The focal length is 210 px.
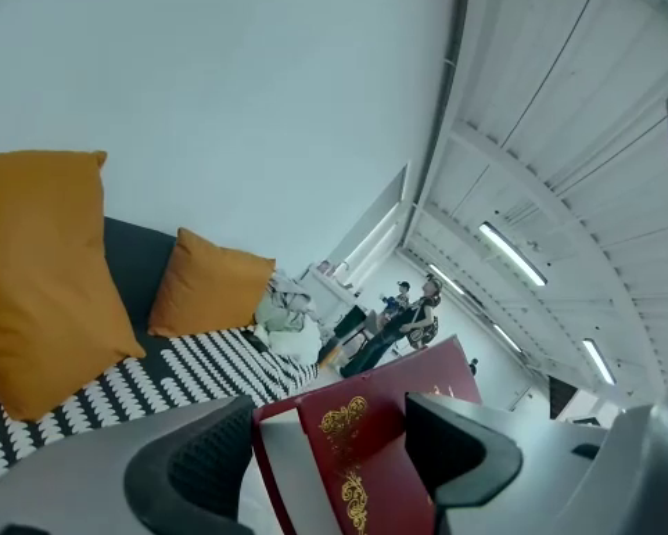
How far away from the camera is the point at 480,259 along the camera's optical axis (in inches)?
127.02

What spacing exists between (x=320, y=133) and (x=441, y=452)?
1.147 metres

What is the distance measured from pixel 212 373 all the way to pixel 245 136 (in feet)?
2.755

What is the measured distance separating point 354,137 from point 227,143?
789 millimetres

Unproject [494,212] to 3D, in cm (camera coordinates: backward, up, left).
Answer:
(-243.1, 79.2, -214.5)

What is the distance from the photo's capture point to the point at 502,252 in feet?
9.423

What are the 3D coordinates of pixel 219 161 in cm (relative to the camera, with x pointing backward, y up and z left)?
(-64.6, 37.7, 39.0)

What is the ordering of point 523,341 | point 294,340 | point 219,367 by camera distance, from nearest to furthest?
point 219,367, point 294,340, point 523,341

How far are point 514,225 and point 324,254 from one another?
2.498 m

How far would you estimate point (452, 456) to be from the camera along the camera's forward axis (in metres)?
0.058

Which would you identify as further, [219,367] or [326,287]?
[326,287]

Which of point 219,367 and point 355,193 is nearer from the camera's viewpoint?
point 219,367

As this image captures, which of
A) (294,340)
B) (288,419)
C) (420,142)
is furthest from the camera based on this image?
(420,142)

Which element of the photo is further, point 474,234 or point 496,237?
point 474,234

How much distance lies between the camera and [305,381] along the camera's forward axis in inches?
39.36

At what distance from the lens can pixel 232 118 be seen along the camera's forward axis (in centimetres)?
57.9

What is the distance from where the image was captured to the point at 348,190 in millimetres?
1528

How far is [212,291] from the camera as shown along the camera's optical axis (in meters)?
0.687

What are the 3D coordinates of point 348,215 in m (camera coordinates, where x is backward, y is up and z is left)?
(-1.836, 0.460, -0.128)

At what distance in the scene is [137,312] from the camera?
529mm

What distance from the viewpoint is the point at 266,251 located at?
1216 millimetres

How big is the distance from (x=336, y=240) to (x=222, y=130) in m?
1.451

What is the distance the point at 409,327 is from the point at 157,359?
7.232ft
